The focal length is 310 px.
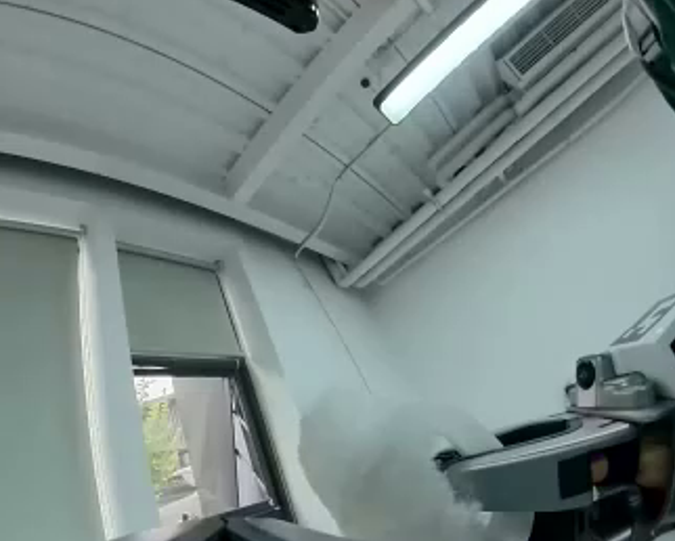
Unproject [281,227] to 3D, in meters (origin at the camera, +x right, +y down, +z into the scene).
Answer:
(-0.338, -0.278, 2.060)

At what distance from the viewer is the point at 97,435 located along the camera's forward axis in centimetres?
68.9

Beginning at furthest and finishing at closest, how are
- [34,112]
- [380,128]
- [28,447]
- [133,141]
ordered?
[380,128], [133,141], [34,112], [28,447]

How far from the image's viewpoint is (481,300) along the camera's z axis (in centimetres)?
245.4

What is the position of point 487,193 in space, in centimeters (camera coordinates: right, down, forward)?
(113.9, -60.2, 257.4)

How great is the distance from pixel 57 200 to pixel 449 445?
1.56 m

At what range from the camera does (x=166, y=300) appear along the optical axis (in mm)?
1380

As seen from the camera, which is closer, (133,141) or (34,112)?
(34,112)

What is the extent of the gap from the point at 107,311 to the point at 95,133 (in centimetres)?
92.6

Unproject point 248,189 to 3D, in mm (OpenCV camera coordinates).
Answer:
(-459, -455, 1742)

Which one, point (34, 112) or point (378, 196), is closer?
point (34, 112)

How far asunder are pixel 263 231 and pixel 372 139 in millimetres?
920

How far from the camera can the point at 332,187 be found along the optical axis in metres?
2.26

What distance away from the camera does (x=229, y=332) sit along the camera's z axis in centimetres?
157.1

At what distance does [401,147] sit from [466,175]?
47.1 cm

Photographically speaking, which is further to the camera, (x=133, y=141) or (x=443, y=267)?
(x=443, y=267)

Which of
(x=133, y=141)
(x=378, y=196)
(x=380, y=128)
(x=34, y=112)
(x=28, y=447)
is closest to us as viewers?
(x=28, y=447)

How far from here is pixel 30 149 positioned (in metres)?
0.93

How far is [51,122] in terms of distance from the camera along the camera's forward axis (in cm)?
103.8

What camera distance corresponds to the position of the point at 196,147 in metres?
1.58

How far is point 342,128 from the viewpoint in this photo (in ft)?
6.52

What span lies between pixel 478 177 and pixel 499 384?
1412mm

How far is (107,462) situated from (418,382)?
7.505 ft
